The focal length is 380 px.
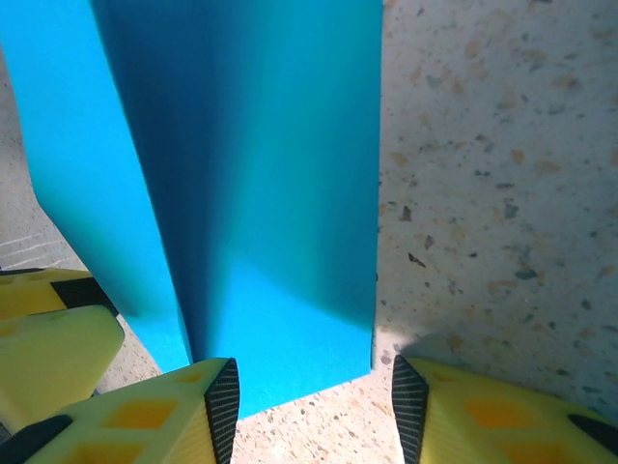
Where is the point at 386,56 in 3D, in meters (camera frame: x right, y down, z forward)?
(0.014, -0.033, 0.070)

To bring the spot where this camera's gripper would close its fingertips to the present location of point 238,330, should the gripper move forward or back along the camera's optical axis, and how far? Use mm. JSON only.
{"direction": "forward", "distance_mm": 36}

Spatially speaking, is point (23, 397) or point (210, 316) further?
point (210, 316)

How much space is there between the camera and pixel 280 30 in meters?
0.077

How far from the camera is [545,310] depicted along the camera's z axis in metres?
0.066

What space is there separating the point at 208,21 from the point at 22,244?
0.386 m

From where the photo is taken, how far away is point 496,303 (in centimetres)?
7.2

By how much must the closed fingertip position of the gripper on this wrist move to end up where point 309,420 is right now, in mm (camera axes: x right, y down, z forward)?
(-2, 29, 37)

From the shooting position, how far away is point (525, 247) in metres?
0.065

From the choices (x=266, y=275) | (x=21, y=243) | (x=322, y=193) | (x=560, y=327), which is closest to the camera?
(x=560, y=327)

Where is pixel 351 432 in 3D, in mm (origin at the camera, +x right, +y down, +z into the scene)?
(13, 61, 116)

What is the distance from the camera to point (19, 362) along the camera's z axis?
96mm

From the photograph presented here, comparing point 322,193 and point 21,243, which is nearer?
point 322,193

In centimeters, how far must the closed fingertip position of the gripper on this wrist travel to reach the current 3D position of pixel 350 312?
1.8

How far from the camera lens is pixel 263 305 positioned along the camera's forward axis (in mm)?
117

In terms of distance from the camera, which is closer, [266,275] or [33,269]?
[266,275]

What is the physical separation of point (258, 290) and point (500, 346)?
6.7 cm

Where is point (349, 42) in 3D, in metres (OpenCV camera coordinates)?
(0.007, -0.037, 0.072)

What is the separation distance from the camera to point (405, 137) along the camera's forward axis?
0.073 meters

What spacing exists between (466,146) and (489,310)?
32 mm

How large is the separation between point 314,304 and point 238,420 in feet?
0.316

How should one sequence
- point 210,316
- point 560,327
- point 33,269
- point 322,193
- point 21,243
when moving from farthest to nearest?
point 21,243
point 33,269
point 210,316
point 322,193
point 560,327

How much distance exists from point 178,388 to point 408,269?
0.173 feet

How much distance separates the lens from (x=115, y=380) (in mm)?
301

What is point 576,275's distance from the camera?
0.061 metres

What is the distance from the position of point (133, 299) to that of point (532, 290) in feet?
0.455

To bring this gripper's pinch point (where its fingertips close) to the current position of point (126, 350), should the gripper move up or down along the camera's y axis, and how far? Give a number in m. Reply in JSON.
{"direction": "down", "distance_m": 0.041}
